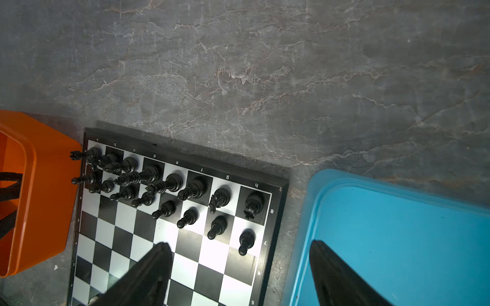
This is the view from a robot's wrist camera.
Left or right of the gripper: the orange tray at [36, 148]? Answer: Left
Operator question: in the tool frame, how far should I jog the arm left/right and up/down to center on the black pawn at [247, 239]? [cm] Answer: 1.0 centimeters right, 6.2 centimeters down
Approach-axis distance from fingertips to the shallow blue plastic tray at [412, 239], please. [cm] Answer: About 3.9 centimeters
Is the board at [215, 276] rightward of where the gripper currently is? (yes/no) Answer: No
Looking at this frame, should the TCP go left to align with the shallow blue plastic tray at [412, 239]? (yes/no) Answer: No
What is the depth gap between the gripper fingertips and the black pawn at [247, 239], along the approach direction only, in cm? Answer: About 5.4 centimeters
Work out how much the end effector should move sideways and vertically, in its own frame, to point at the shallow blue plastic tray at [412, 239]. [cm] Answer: 15.4 centimeters right, 4.5 centimeters down
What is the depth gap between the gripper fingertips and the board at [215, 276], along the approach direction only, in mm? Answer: About 50 millimeters
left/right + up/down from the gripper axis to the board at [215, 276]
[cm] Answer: 2.5 centimeters left, 11.3 centimeters down
